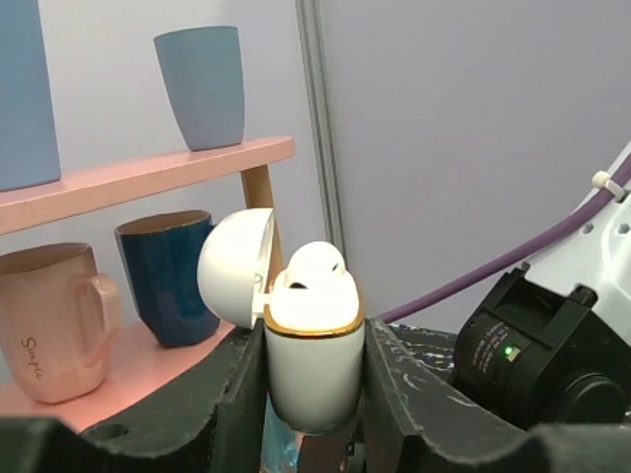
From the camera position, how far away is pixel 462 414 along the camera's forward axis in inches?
3.22

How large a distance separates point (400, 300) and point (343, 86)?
40.2 cm

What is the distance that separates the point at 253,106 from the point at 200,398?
897 mm

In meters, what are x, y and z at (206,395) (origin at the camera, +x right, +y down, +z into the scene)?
(-0.017, 0.026, 0.089)

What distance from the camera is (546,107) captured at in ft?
2.614

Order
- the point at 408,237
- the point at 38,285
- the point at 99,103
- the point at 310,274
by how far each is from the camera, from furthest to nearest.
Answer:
the point at 408,237 → the point at 99,103 → the point at 38,285 → the point at 310,274

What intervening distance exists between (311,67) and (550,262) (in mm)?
808

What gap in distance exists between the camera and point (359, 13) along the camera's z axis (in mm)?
955

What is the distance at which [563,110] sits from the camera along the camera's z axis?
2.570 ft

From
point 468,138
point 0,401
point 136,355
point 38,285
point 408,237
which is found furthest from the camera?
point 408,237

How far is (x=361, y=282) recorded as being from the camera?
43.32 inches

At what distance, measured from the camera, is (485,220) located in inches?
35.34

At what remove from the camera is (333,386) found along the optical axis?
0.117 metres

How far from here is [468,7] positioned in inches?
32.90

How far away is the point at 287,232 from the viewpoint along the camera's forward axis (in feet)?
3.383

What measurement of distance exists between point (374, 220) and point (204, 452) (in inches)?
38.95

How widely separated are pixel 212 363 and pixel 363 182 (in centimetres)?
94.6

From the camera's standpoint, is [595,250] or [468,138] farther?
[468,138]

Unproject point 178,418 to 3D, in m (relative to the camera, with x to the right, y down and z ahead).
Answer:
(-0.019, 0.026, 0.079)

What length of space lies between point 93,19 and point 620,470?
0.816m

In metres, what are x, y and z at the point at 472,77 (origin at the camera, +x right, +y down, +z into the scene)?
(0.237, -0.240, 0.857)

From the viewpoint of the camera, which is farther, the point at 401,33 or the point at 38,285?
the point at 401,33

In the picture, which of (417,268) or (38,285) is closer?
(38,285)
